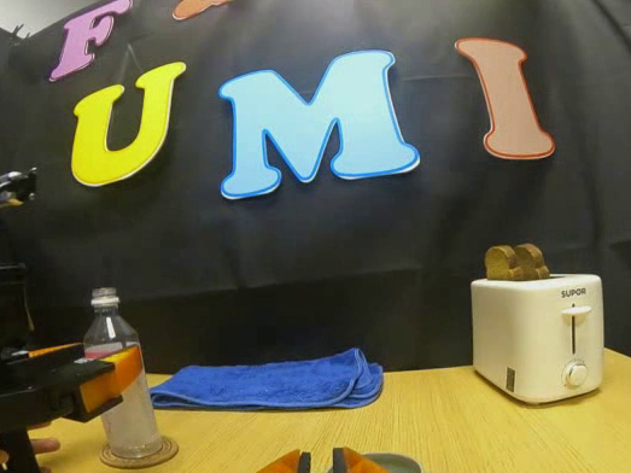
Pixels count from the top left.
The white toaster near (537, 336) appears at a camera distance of 37.1 cm.
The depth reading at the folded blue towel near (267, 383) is 53.3 cm.
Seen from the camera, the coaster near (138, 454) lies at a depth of 30.6 cm.
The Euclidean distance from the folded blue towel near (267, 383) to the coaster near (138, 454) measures 25.4 cm.
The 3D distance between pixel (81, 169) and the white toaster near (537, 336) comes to 94.1 cm.
